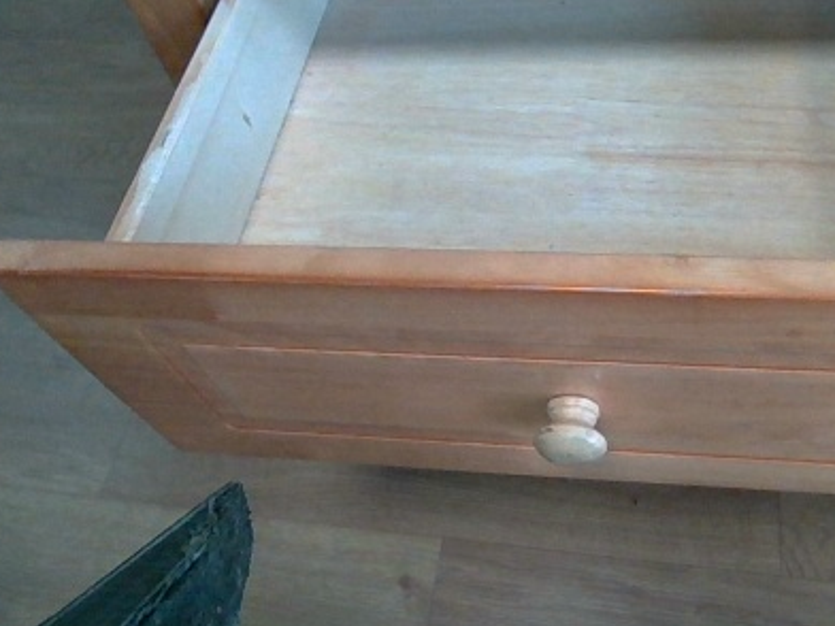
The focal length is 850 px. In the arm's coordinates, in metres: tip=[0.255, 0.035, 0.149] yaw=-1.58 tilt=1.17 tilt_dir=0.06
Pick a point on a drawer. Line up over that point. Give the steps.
Drawer: at (557, 279)
Spot straight below the gripper: below the picture
Offset right in the picture ≈ -0.009 m
Offset up in the picture ≈ 0.107 m
Picture right, in the arm's axes = (cos(yaw), sin(yaw)) = (cos(-1.58), sin(-1.58)) = (-0.009, -1.000)
Picture up, in the arm's axes = (-sin(yaw), cos(yaw)) = (1.000, -0.009)
Move = offset right * picture right + offset up * picture up = -0.009 * (-0.009, -1.000) + 0.107 * (1.000, -0.009) = (0.107, 0.008) m
Target = tip + move = (0.255, 0.035) + (0.107, 0.008) = (0.362, 0.043) m
Length of the move = sqrt(0.107^2 + 0.008^2) = 0.107 m
Lined up to begin with (within 0.02 m)? 0.107 >= 0.02, so no
